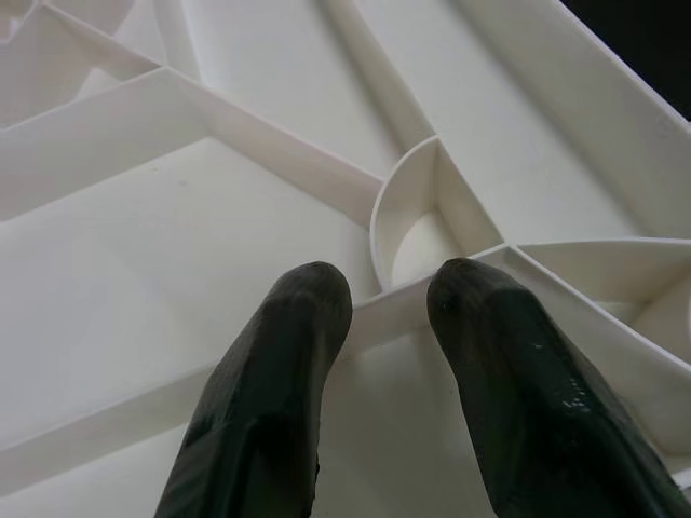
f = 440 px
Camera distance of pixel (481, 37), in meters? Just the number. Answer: 0.163
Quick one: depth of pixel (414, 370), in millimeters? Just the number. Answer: 108
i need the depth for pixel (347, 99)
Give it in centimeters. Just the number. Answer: 15.9
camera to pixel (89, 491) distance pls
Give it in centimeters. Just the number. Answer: 11.2
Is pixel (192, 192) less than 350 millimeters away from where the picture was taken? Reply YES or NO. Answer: YES
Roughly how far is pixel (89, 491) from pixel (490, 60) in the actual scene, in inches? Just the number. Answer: 7.1
